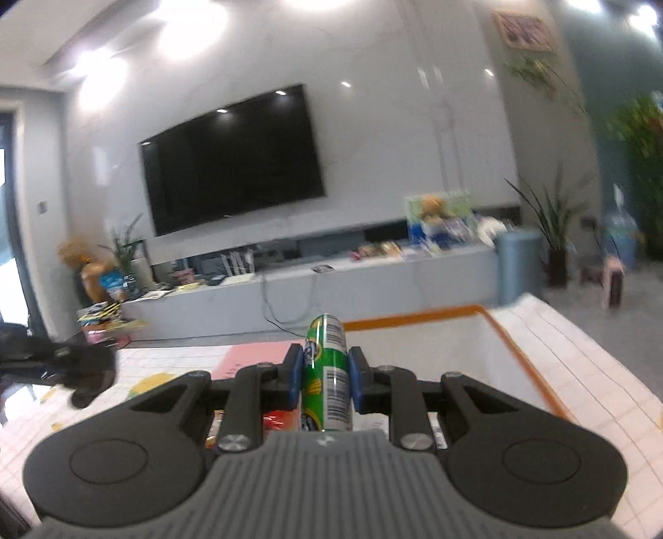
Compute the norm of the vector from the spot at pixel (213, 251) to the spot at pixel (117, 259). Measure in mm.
approx 764 mm
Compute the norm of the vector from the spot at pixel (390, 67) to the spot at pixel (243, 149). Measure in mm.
approx 992 mm
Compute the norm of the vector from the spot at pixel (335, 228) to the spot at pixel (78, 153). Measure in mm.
approx 2312 mm
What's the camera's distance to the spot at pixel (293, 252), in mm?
The spot at pixel (293, 252) sits about 1869 mm away.
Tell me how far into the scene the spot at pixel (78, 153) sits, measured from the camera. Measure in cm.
About 182.3 cm.
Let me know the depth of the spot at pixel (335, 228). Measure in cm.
The camera is 178.9 cm from the spot at pixel (335, 228).
